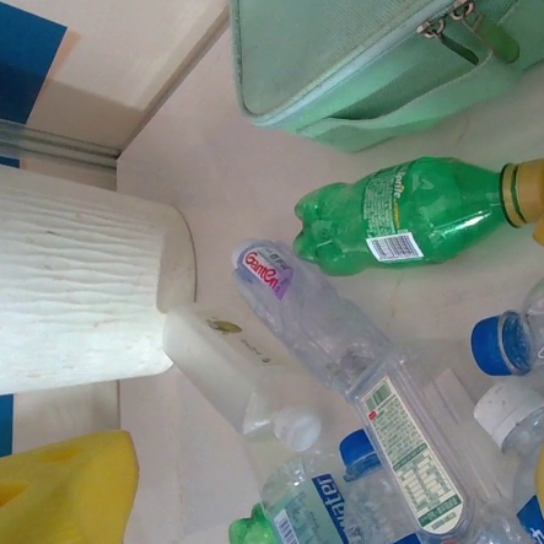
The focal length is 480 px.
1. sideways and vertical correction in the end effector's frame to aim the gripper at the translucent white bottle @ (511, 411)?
7.9 cm right and 7.6 cm down
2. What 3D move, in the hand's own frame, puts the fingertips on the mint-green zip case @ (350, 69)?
0.7 cm right, 6.0 cm up and 20.2 cm forward
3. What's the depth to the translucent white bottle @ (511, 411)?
21.5 cm
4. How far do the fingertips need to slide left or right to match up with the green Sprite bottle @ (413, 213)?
4.0 cm right
